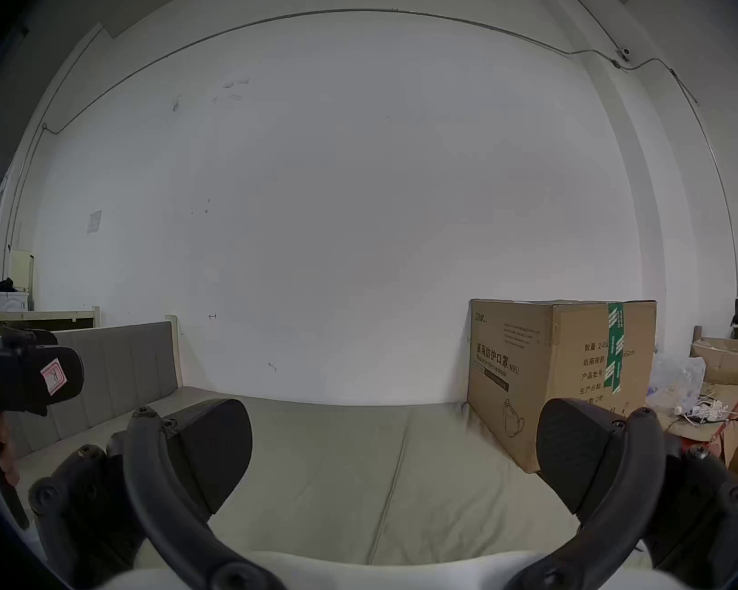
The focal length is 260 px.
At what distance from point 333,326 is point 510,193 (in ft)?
3.655

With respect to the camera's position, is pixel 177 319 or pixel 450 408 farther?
pixel 177 319

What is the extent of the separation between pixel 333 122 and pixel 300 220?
56.8 centimetres

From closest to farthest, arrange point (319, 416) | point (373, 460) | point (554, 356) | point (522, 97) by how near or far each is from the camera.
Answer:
point (554, 356) < point (373, 460) < point (319, 416) < point (522, 97)

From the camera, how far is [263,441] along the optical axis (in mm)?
756

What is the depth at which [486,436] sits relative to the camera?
77.6cm

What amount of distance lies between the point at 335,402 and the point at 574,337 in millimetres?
1017

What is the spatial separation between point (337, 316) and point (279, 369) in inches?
15.19

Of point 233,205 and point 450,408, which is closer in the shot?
point 450,408

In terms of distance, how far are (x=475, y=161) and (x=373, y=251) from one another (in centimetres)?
72.1

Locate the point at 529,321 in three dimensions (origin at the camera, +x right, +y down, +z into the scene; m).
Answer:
(0.455, 0.082, 0.635)

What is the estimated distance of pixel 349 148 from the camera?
114.5 cm

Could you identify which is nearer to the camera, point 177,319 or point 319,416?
point 319,416

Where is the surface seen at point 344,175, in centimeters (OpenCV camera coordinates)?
(-12.8, -57.4, 114.7)

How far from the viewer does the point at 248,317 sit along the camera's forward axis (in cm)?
116.0

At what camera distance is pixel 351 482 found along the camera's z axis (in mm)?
580

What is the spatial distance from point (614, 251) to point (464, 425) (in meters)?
1.444

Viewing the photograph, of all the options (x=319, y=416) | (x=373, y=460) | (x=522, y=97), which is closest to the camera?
(x=373, y=460)

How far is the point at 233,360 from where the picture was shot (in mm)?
1162

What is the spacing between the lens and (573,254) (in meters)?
1.118

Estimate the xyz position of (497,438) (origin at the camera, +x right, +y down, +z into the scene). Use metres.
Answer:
(0.448, 0.525, 0.748)

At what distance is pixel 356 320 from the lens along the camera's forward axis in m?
1.150

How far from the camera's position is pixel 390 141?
3.738ft
